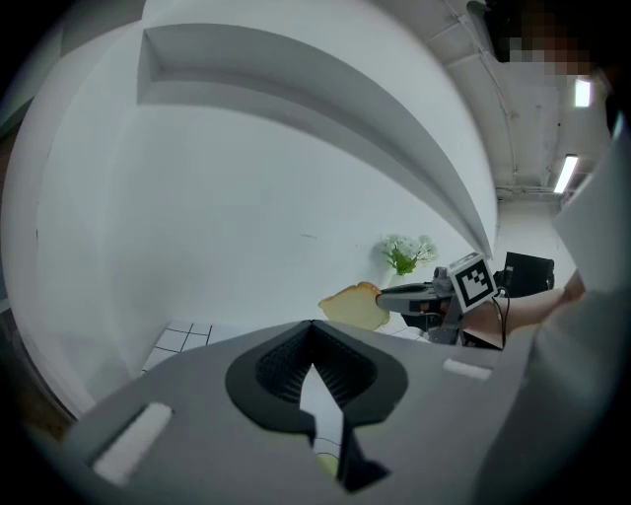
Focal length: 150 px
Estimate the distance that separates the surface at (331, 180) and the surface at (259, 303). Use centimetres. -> 40.4 cm.
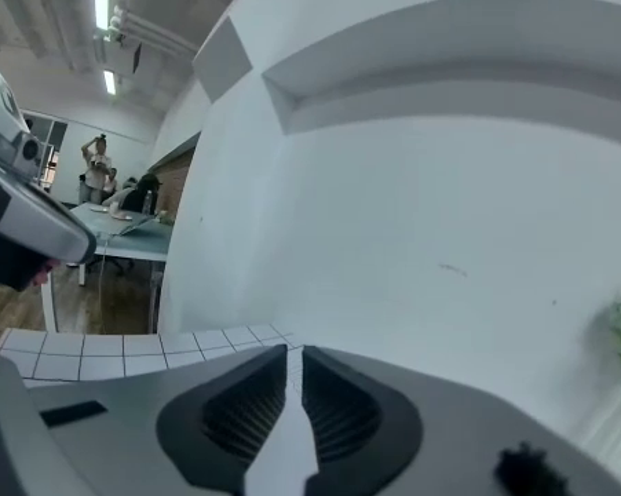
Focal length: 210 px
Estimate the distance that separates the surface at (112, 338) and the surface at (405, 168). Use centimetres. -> 63.0 cm.
